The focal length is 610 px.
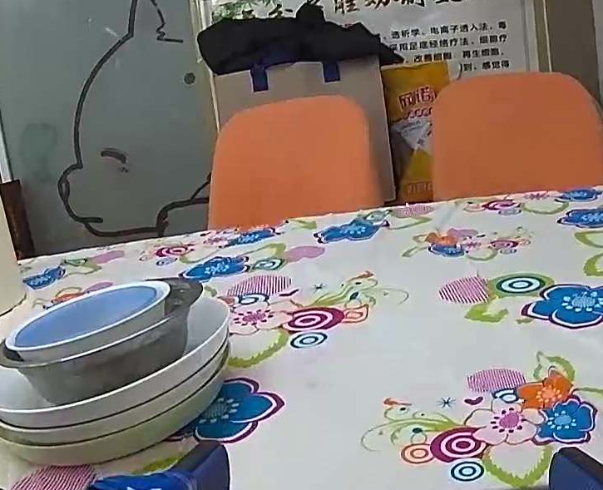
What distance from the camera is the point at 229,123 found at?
129.3 centimetres

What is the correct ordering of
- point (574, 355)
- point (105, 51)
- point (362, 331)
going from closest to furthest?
point (574, 355), point (362, 331), point (105, 51)

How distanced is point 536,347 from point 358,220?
41.6cm

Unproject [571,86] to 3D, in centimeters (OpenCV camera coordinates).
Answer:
(53.6, -33.4, 115.0)

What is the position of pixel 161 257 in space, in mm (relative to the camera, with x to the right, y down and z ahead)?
(-175, 13, 763)

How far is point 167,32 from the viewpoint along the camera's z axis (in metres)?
1.72

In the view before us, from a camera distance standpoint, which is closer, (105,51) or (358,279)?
(358,279)

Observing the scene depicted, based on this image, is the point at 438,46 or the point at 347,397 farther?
the point at 438,46

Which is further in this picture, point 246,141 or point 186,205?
point 186,205

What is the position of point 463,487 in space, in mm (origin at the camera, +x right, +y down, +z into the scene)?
(71, 109, 257)

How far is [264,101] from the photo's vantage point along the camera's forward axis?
1.50 meters

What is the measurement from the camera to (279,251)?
2.260 feet

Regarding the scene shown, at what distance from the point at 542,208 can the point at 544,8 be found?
3.492 ft

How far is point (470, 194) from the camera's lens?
116.5 centimetres

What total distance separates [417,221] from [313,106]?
0.59 meters

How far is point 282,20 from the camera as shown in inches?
59.93

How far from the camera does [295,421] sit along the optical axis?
341mm

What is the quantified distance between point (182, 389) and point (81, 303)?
0.13 metres

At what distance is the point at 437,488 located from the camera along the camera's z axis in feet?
0.85

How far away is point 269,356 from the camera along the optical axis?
43.2 centimetres

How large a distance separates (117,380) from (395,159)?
50.41 inches

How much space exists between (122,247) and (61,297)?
18.8 cm

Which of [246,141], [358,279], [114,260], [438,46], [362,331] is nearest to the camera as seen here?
[362,331]
